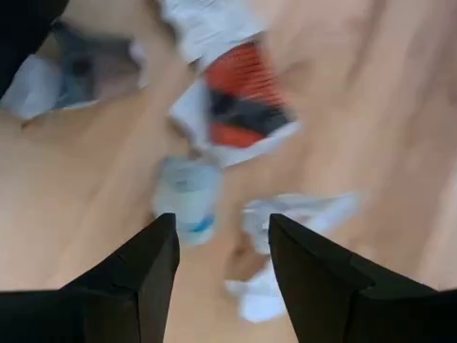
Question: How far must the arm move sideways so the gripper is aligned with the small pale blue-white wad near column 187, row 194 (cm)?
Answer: Left by 1.5 centimeters

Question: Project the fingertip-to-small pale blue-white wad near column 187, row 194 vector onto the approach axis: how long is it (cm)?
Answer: Approximately 5.4 centimeters

